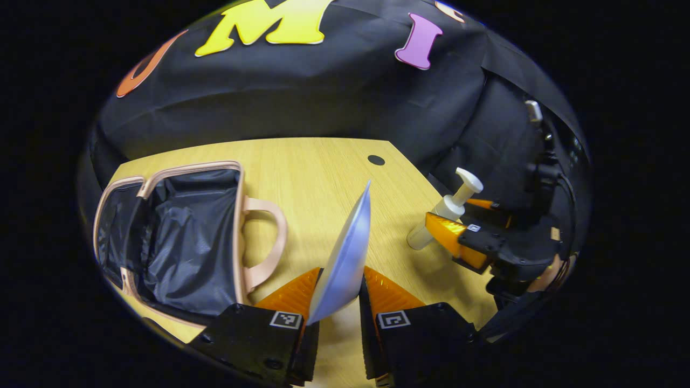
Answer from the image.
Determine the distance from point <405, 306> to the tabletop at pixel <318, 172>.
Approx. 0.369 metres.
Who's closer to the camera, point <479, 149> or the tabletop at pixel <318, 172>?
The tabletop at pixel <318, 172>.
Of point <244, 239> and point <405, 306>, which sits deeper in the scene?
Point <244, 239>.
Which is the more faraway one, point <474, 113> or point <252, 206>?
Point <474, 113>.
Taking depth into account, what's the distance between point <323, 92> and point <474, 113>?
Approx. 0.571 metres.
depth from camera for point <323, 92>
Approx. 0.403 metres.
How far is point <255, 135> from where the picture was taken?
Approx. 0.440 metres.
